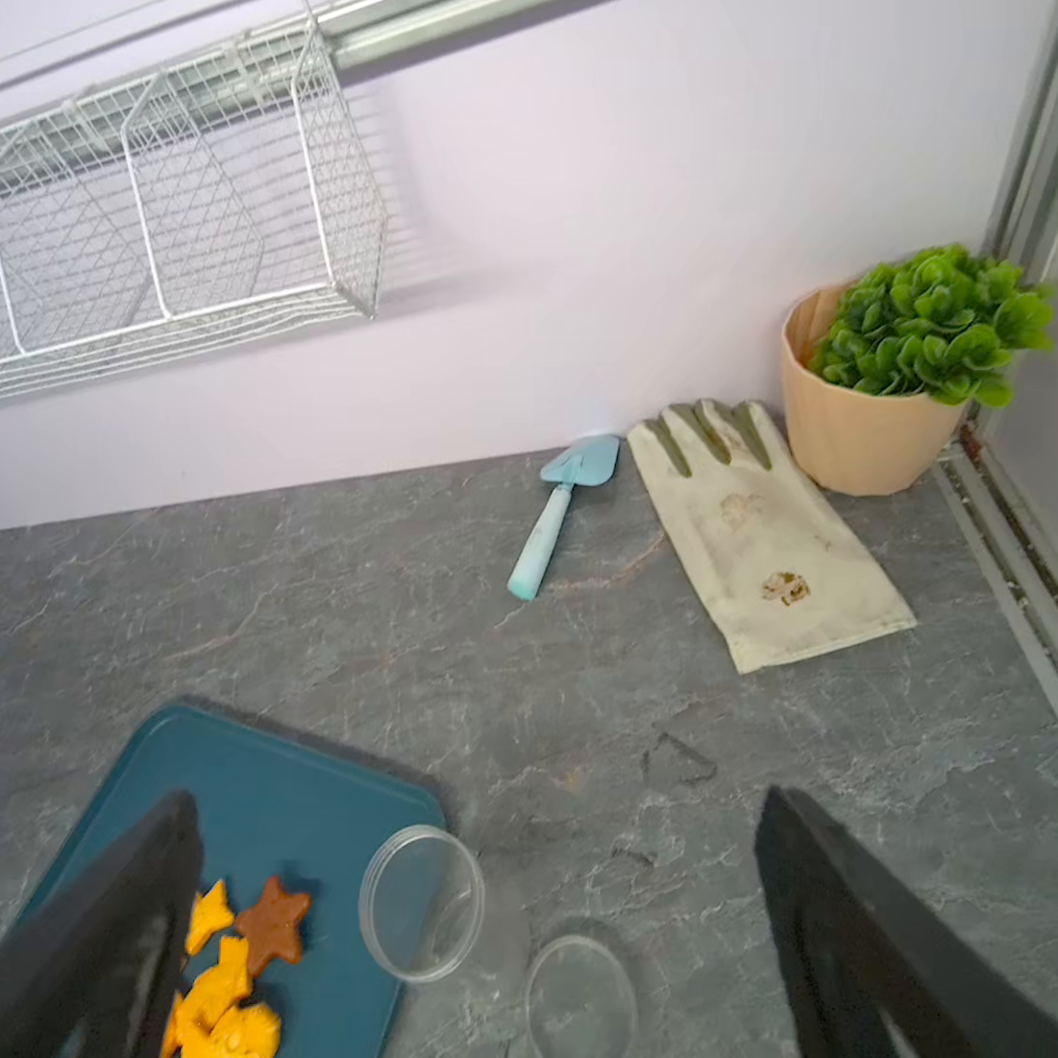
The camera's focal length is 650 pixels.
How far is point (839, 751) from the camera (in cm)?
43.0
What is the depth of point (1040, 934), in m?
0.35
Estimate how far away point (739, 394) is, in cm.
58.6
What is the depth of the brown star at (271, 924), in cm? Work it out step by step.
Actual span ~ 4.5 cm
Edges: (241, 934), (307, 913)
Span in pixels = sqrt((307 - 241)**2 + (934 - 913)**2) = 69 px
Depth = focal length * actual span / span in pixels = 650 * 4.5 / 69 = 42.4 cm
